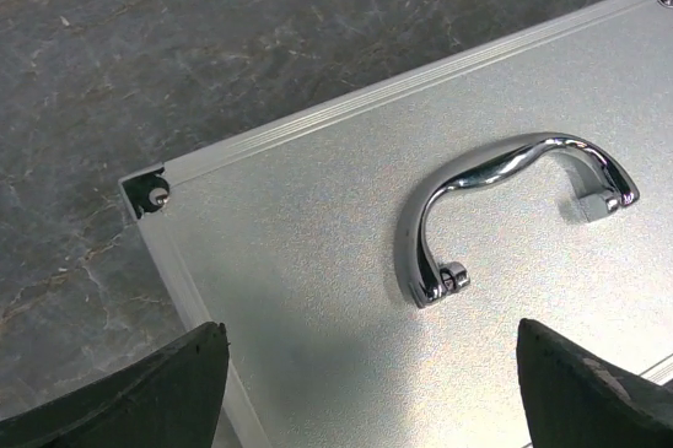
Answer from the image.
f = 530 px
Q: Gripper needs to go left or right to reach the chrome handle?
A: right
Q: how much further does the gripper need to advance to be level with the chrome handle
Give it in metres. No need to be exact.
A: 0.03 meters
